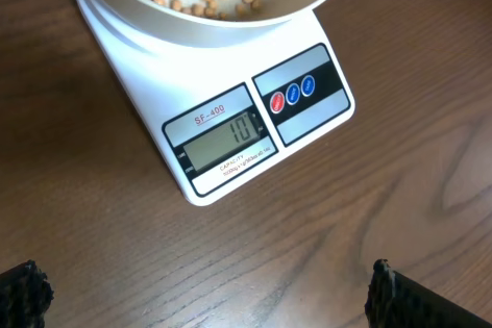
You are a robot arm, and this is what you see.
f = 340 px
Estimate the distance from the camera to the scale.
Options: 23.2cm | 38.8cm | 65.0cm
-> 23.2cm
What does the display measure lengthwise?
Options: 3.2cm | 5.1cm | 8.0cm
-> 5.1cm
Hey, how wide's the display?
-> 2.0cm
